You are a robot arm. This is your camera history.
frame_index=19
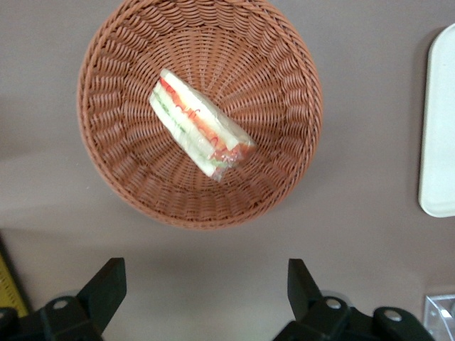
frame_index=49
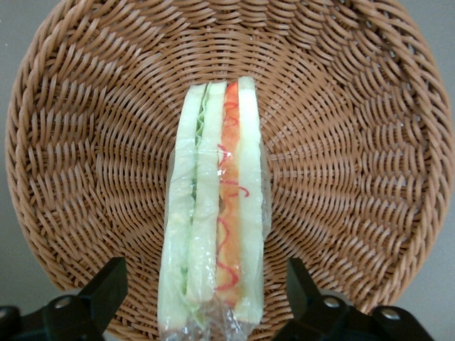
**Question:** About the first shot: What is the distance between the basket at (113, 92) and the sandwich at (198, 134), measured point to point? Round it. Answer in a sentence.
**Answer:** I get 0.15 meters.

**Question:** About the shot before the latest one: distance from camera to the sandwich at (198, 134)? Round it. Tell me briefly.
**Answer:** Close to 0.28 meters.

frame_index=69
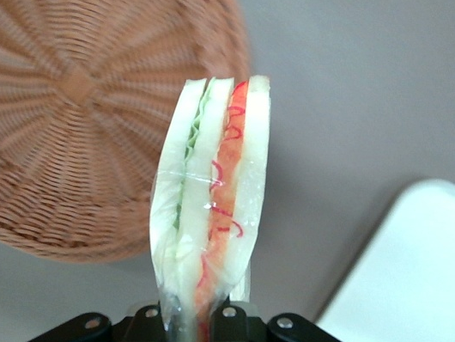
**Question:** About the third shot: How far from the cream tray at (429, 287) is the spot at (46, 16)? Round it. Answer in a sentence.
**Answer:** The distance is about 0.43 meters.

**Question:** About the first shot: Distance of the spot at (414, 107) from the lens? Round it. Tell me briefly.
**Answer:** About 0.37 meters from the camera.

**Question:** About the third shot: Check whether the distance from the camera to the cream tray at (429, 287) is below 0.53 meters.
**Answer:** Yes

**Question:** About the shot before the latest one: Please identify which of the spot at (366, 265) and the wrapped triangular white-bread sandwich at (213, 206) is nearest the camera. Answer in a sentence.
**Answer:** The nearer one is the wrapped triangular white-bread sandwich at (213, 206).

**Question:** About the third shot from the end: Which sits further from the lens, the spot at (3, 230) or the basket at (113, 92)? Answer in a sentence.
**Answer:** That's the spot at (3, 230).

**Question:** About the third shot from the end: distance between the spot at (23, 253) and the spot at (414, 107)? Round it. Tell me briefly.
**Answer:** Roughly 0.64 meters in a straight line.

